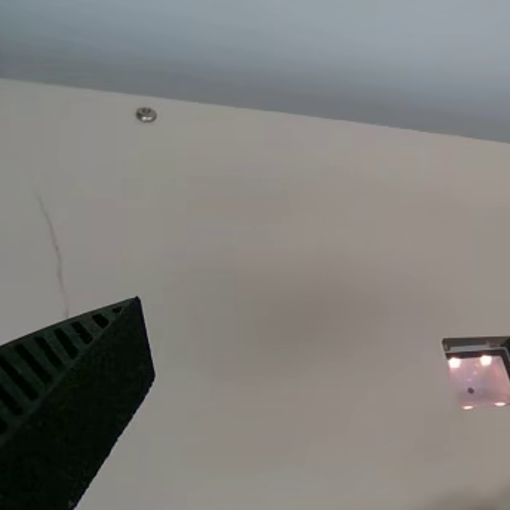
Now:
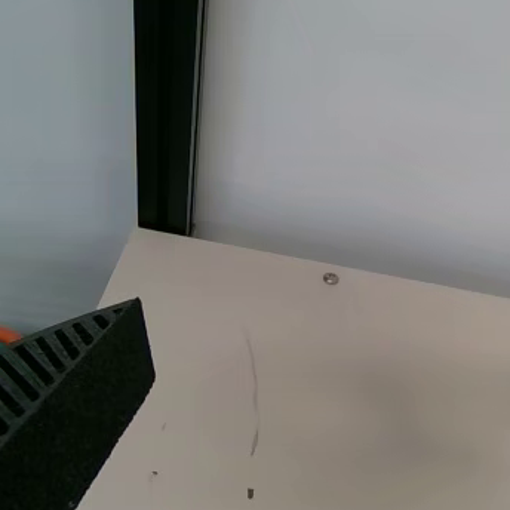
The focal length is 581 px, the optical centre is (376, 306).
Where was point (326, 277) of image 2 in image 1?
[140, 114]
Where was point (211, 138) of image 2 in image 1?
out of view
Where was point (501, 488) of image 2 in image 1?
[359, 341]
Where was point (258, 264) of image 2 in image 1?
[47, 103]
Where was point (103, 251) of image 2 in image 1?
out of view
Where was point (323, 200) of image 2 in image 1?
[122, 11]
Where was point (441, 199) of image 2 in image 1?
[273, 4]
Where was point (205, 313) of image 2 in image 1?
out of view
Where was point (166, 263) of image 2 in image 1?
out of view
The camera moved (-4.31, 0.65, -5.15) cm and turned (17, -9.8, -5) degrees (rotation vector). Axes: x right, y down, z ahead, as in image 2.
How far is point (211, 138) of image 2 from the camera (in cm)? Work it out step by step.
In image 1: out of view, so can't triangulate
Estimated depth ≈ 47.9 cm
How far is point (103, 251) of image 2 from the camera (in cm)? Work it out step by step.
In image 1: out of view, so can't triangulate
Estimated depth ≈ 56.9 cm
